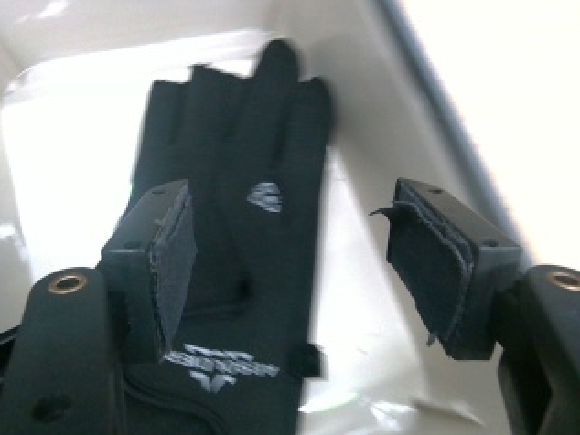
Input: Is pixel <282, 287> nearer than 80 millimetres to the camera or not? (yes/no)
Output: no
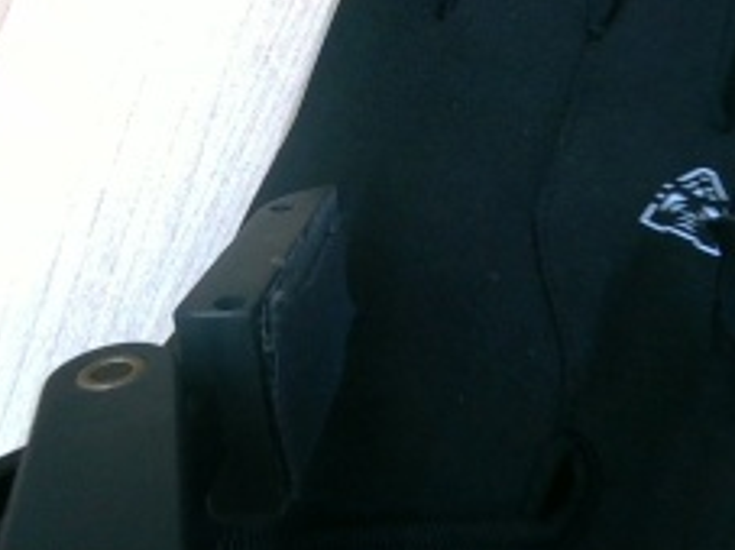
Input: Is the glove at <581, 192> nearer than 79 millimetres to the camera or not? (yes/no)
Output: no
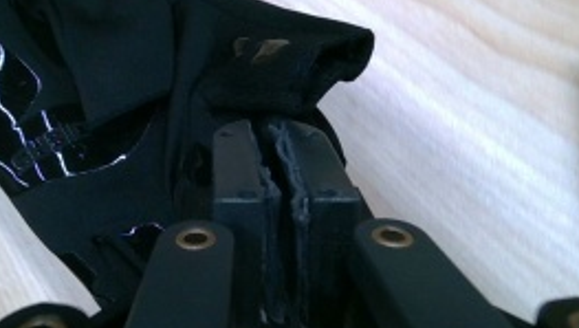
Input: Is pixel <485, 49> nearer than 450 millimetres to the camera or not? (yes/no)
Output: yes
